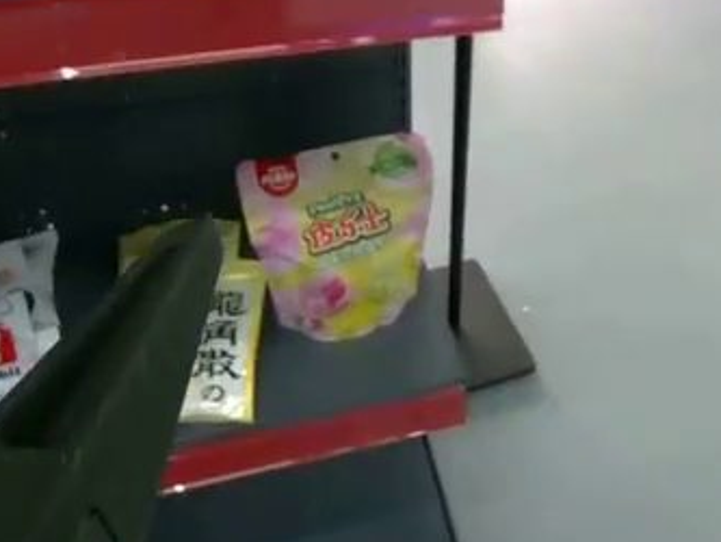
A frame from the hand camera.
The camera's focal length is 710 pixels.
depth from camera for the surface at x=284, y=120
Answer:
about 803 millimetres
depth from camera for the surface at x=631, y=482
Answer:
about 1200 millimetres
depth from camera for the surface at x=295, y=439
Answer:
about 680 millimetres
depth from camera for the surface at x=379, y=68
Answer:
about 784 millimetres
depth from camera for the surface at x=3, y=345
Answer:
about 701 millimetres
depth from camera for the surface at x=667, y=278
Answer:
about 1512 millimetres
